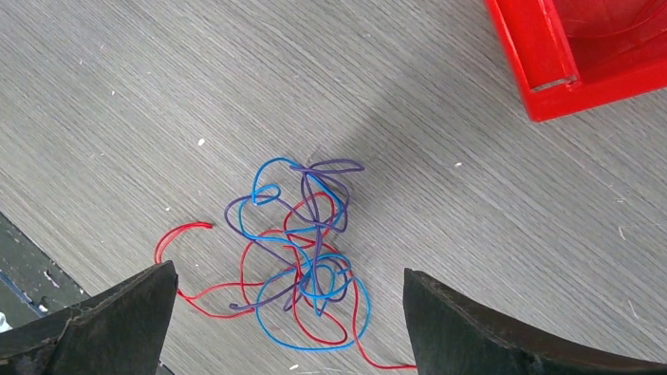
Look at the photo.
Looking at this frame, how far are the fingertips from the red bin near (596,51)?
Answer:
It measures 19.9 cm.
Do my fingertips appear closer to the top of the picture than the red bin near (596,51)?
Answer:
No.
